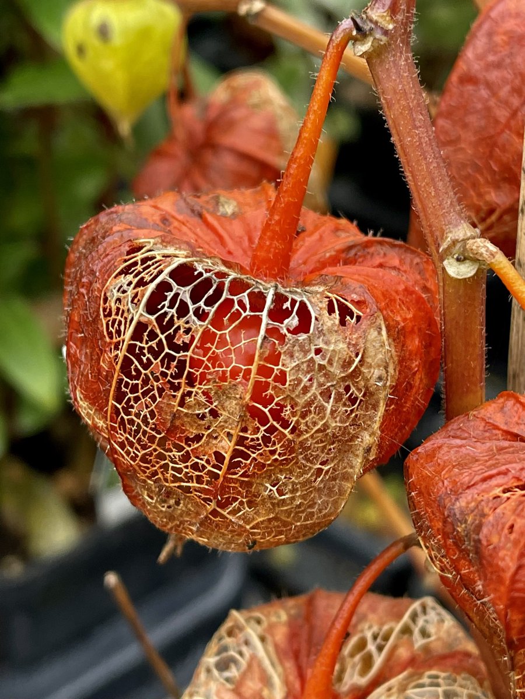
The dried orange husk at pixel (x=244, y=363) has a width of 4.7 cm.
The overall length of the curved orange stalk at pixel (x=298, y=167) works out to 3.4 cm.
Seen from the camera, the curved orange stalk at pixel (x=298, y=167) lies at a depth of 16.0 cm.
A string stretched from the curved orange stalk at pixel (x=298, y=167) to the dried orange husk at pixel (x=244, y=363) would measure 2.6 cm.
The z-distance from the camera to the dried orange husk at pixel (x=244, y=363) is 15.7 cm.
